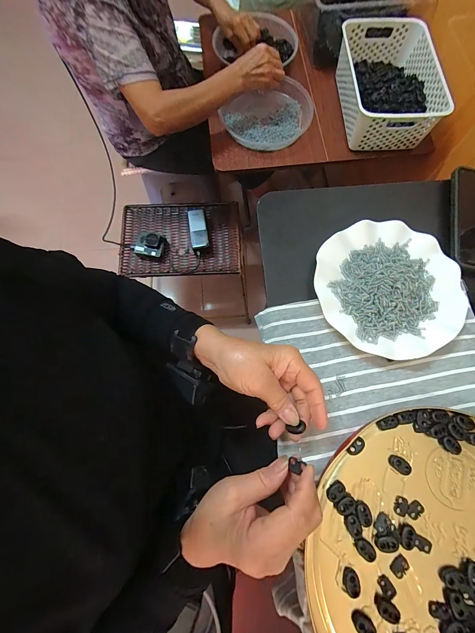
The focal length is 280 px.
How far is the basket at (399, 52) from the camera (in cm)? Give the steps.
Edge pixels: (394, 17), (394, 150)
Physical span ≈ 33.1 cm
Span in the image = 150 - 17 = 133 px
Depth = focal length × physical span / span in the image = 280 × 33.1 / 133 = 69.7 cm
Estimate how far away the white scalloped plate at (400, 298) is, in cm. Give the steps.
Edge pixels: (314, 289), (465, 289)
Physical span ≈ 19.5 cm
Span in the image = 465 - 314 = 151 px
Depth = focal length × physical span / span in the image = 280 × 19.5 / 151 = 36.2 cm
